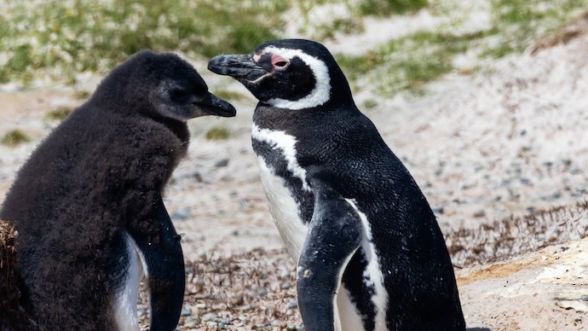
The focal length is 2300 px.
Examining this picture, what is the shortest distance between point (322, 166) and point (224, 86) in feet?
62.3

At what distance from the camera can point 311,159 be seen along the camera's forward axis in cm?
1028

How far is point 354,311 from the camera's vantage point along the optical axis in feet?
33.3

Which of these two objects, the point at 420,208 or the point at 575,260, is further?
the point at 575,260

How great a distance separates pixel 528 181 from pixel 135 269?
11.8 meters

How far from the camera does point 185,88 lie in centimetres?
1121

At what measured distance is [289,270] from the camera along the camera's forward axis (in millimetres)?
15608

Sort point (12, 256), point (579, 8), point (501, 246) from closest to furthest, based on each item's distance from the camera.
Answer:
point (12, 256) < point (501, 246) < point (579, 8)

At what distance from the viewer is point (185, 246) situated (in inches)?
732

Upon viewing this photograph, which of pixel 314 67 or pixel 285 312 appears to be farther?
pixel 285 312

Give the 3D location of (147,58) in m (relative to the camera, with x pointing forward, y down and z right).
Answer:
(11.19, -0.52, -0.71)

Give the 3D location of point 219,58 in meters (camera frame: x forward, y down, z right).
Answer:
(11.12, -0.52, -0.36)

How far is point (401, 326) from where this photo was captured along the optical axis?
395 inches

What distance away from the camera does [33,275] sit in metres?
10.0

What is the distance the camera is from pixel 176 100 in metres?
11.2

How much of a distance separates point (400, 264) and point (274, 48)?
1.42 meters

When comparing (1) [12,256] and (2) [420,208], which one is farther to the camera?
(2) [420,208]

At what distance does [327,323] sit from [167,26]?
23.3m

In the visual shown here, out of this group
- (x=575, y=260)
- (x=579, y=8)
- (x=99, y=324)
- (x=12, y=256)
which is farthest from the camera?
(x=579, y=8)

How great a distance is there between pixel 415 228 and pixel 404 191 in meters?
0.20

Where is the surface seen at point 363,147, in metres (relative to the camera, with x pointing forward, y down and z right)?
(10.37, -0.08, 0.31)

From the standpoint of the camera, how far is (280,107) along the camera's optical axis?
1078 cm

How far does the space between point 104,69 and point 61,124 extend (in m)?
19.7
